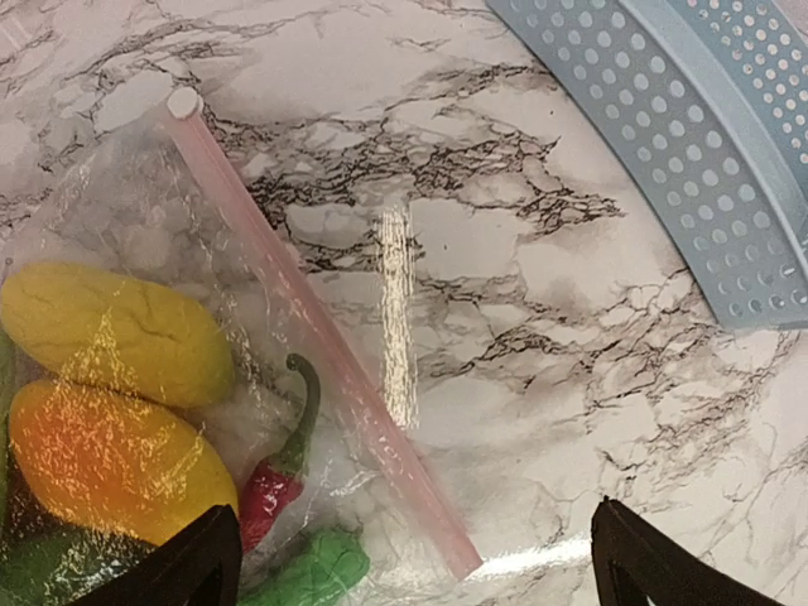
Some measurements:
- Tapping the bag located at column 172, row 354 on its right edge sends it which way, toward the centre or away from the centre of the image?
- away from the centre
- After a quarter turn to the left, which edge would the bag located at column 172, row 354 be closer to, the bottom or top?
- bottom
